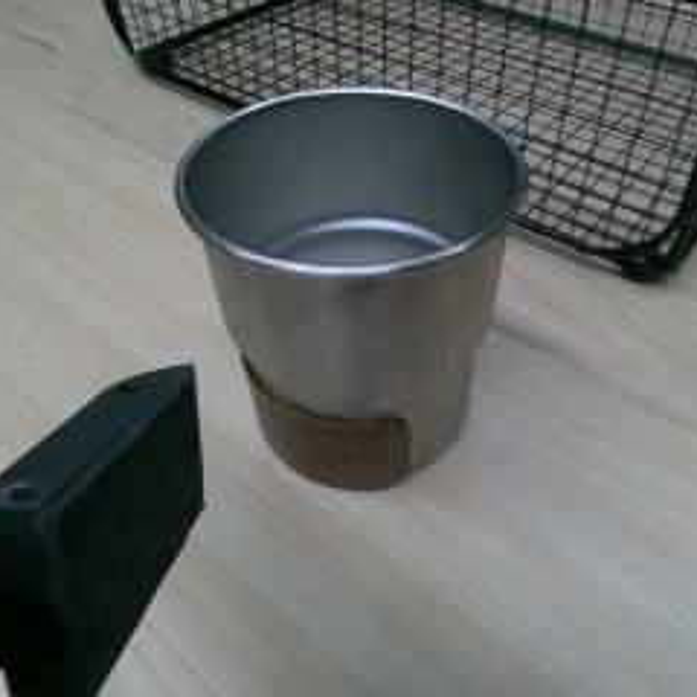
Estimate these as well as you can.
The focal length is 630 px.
Question: Give an estimate of the overall length of the cup.
A: 19.3 centimetres
B: 10.5 centimetres
Answer: B

Question: What depth does the camera see the cup at?
A: 17.1 centimetres
B: 8.2 centimetres
C: 5.7 centimetres
D: 11.8 centimetres
Answer: D

Question: width of the cup?
A: 2.6 centimetres
B: 4.2 centimetres
C: 1.6 centimetres
D: 6.7 centimetres
Answer: D

